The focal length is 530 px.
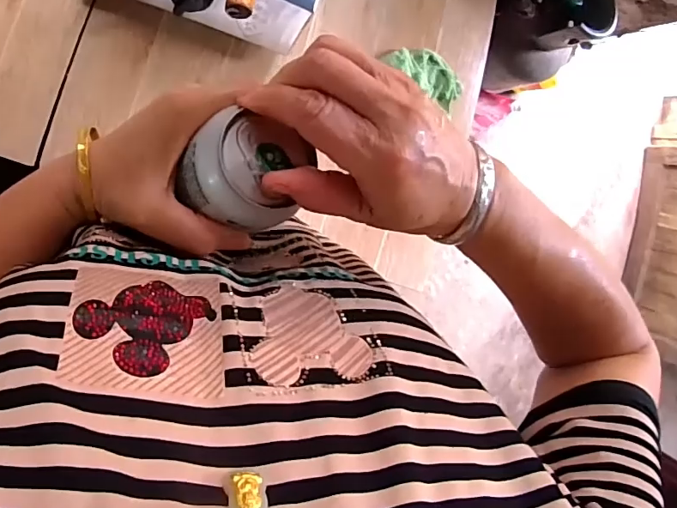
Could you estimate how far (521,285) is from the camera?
1.033 feet

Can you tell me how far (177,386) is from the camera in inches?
7.26

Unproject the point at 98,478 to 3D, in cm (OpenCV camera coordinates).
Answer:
(-7.0, 7.2, 14.2)

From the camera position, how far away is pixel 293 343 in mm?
216

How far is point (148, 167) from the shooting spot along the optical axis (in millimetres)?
259

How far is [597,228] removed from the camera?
192.6 centimetres

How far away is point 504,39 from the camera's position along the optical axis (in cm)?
101.2

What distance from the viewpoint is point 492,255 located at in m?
0.299

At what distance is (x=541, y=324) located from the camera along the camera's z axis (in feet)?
1.130

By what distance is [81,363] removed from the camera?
17.4 cm
